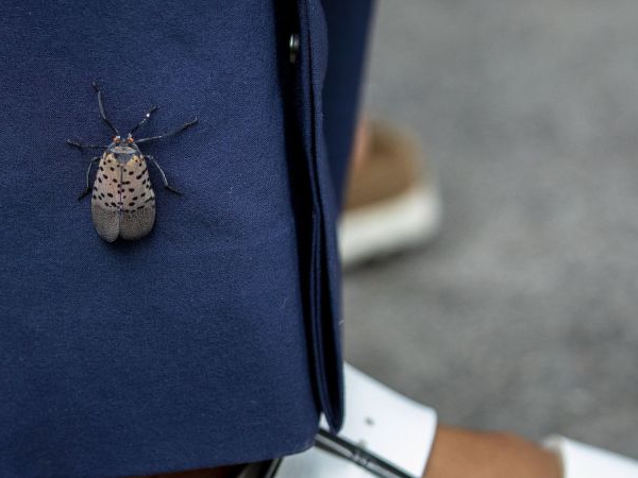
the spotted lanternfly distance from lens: 353 mm
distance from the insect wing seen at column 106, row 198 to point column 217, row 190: 28 mm
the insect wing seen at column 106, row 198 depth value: 352 mm
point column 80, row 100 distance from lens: 353 mm
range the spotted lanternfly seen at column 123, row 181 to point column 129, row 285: 28 mm
